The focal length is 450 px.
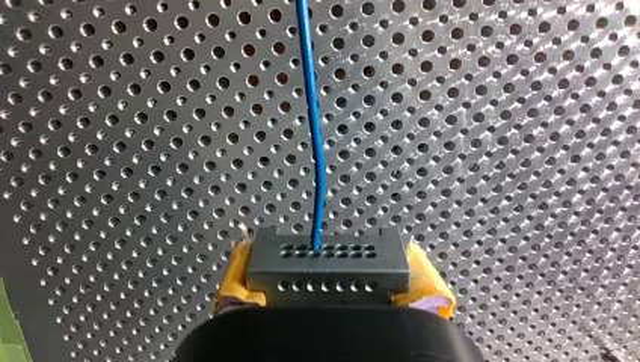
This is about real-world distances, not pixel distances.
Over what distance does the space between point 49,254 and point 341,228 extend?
0.768 ft

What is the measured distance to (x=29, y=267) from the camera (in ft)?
1.21

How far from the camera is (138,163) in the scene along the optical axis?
1.096ft

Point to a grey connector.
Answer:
(328, 261)

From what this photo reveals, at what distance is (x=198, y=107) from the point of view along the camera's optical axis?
0.32 m

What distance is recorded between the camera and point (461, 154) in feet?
1.16

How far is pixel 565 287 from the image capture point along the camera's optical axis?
41.2 centimetres

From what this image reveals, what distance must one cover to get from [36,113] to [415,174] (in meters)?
0.28

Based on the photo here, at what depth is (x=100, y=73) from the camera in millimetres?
304

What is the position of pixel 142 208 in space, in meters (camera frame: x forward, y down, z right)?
(0.350, 0.012, -0.138)

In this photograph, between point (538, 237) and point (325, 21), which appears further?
point (538, 237)

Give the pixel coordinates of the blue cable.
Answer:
[316,136]

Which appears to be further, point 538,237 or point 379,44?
point 538,237

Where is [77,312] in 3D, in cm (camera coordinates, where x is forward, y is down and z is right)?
(39.0, 10.2, -20.9)

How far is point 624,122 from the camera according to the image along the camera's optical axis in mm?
344

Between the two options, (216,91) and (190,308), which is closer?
(216,91)

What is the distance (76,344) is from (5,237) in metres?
0.12

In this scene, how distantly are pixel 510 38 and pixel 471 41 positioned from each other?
0.089 feet

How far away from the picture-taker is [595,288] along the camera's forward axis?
16.33 inches
